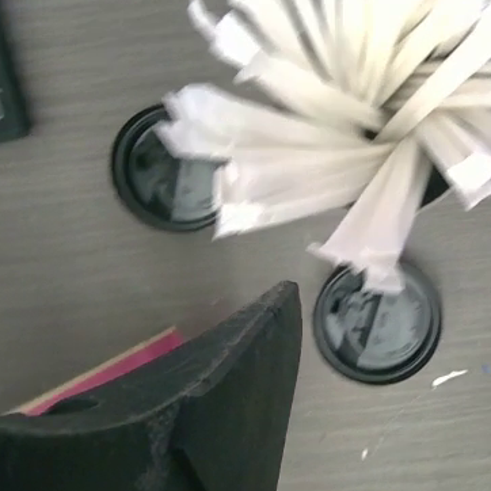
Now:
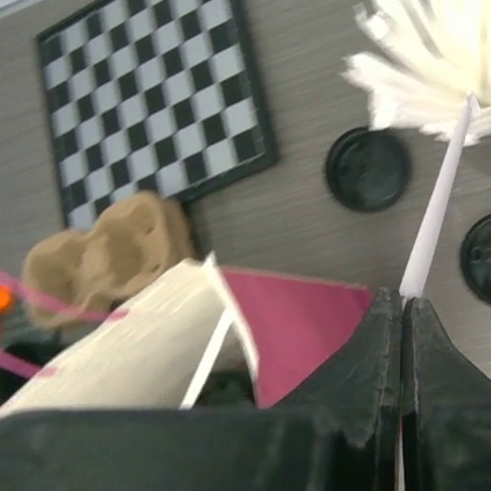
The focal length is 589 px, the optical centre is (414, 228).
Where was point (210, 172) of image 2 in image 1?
out of view
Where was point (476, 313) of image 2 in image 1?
[327, 373]
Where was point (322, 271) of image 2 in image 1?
[105, 302]
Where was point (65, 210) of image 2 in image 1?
out of view
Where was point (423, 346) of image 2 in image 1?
on the gripper
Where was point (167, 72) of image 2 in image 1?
out of view
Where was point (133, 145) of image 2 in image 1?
out of view
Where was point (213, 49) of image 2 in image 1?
out of view
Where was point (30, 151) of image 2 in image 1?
out of view
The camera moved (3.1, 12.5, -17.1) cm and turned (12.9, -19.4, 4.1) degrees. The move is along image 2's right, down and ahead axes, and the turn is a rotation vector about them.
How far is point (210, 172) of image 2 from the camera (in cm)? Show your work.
Same point in image 1: out of view, so can't triangulate
Estimated depth ≈ 68.0 cm
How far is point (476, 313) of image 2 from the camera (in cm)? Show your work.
Same point in image 1: (327, 373)
Lens distortion: small
With the camera's turn undone = (327, 373) rotated by (-12.9, 19.4, -4.1) degrees = (547, 527)
Parallax in y = 527 − 313 = 214 px
Pixels from centre = 527 − 228 = 299 px
Depth = (focal length × move down − pixels from centre × move ahead) ÷ parallax = (589 × 12.5 − 299 × (-17.1)) ÷ 214 = (7362.5 − (-5112.9)) ÷ 214 = 12475.4 ÷ 214 = 58.3 cm
